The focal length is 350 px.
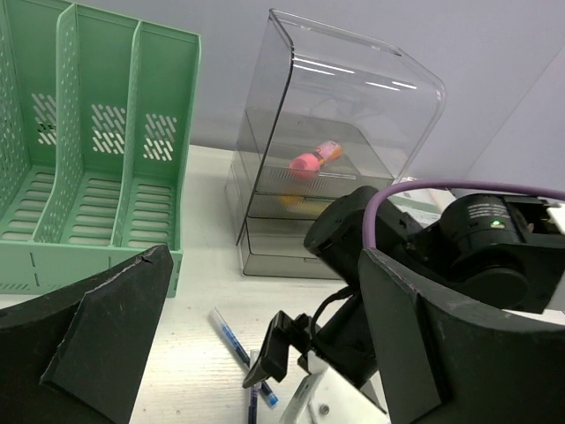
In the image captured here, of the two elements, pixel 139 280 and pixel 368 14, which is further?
pixel 368 14

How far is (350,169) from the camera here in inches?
21.37

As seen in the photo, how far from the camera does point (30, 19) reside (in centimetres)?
44.6

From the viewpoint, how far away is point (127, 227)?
53.9 centimetres

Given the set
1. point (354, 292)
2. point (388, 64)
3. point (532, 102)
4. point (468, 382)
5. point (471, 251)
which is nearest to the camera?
point (468, 382)

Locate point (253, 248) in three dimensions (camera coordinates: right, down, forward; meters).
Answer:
(-0.037, 0.055, 0.574)

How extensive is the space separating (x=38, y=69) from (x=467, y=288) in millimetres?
587

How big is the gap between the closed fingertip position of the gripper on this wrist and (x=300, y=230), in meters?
0.466

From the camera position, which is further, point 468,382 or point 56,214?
point 56,214

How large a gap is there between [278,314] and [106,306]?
0.261m

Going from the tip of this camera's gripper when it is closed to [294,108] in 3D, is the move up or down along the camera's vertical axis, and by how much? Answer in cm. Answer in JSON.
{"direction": "up", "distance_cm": 15.4}

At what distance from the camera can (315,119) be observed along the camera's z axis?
464 mm

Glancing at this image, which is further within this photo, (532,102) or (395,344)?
(532,102)

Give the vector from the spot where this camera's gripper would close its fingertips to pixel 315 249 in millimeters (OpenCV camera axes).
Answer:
(35, 9, 113)

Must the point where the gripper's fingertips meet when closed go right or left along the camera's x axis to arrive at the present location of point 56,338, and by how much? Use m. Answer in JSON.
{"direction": "left", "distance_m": 0.042}

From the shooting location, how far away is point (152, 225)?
1.839 feet

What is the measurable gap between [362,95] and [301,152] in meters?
0.111

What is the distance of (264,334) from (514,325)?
0.436m

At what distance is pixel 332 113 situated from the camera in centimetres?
46.4

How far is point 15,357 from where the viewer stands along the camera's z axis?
63mm

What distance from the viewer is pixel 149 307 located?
0.128 metres

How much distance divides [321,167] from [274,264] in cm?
16.4

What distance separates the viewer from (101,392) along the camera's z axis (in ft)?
0.308

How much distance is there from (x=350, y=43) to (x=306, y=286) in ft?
1.256

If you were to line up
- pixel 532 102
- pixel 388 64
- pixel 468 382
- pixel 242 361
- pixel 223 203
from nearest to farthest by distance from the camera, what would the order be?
pixel 468 382
pixel 242 361
pixel 388 64
pixel 223 203
pixel 532 102

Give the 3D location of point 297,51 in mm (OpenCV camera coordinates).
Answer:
(26, -196, 413)

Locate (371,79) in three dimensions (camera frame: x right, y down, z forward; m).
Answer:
(0.124, -0.176, 0.447)
